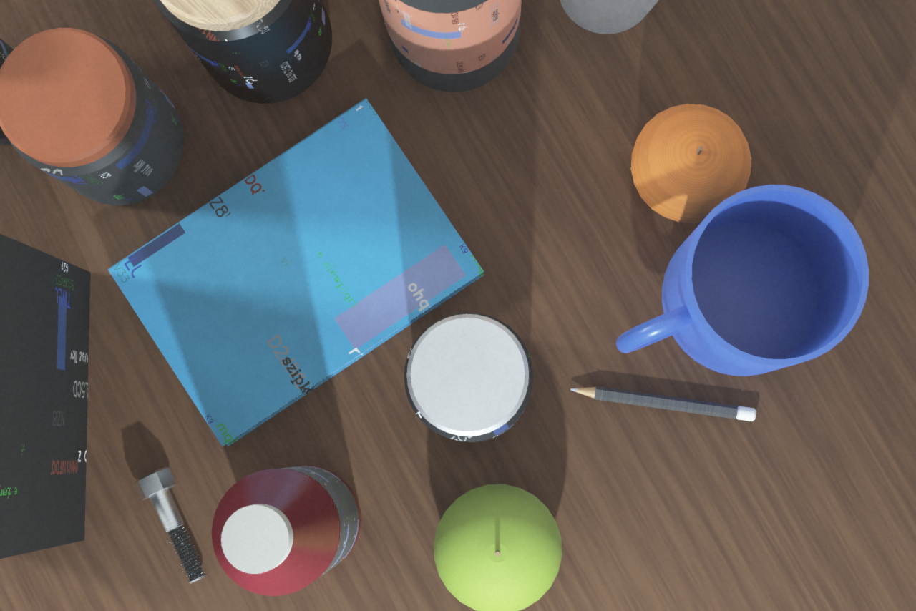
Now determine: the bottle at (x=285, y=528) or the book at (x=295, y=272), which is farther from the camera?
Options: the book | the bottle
the book
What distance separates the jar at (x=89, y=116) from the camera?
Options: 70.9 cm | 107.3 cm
70.9 cm
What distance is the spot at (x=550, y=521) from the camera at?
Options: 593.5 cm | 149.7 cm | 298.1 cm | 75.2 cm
75.2 cm
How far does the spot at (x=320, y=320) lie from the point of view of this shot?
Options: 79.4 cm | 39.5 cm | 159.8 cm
79.4 cm
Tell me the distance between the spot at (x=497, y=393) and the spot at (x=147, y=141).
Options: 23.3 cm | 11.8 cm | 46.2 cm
23.3 cm
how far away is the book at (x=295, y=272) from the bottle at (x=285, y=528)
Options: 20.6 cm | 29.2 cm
20.6 cm
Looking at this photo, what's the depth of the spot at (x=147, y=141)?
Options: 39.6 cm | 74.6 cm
74.6 cm
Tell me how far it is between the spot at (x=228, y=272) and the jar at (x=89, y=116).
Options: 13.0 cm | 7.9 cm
13.0 cm
